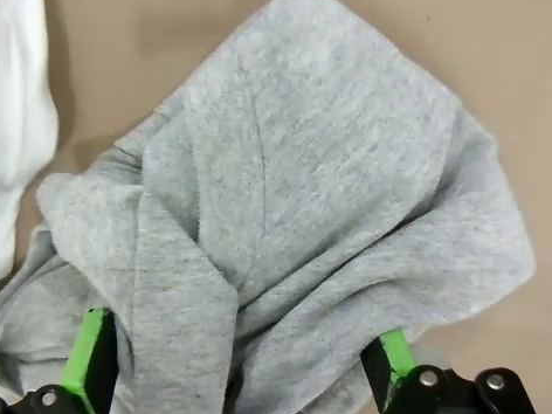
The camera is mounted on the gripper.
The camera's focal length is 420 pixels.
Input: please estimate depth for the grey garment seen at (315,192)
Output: 12.0 cm
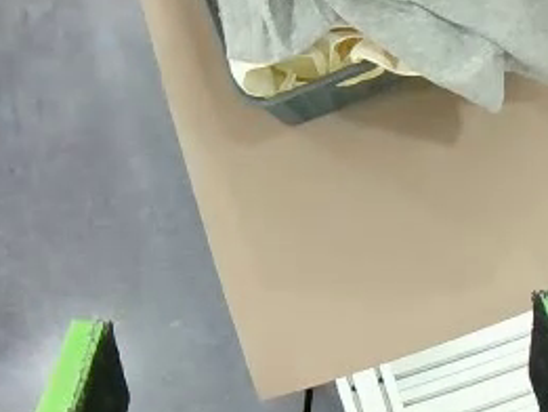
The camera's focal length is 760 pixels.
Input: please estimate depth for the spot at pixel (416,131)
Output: 65.4 cm
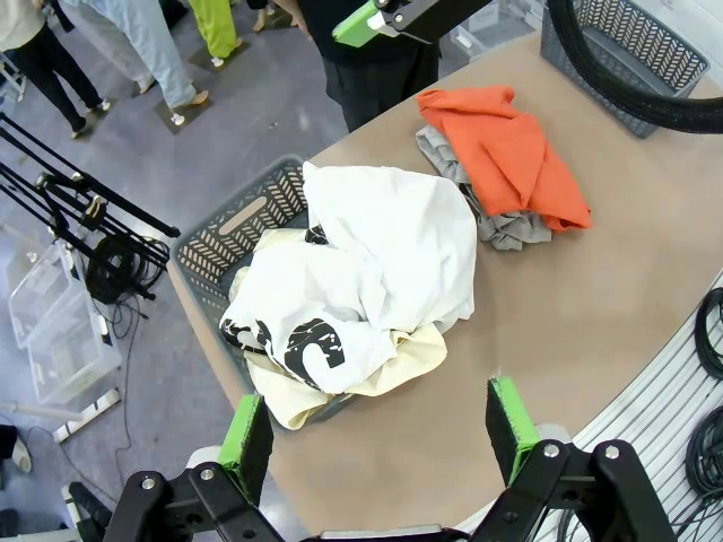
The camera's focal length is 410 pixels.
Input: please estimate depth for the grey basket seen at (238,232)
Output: 58.7 cm
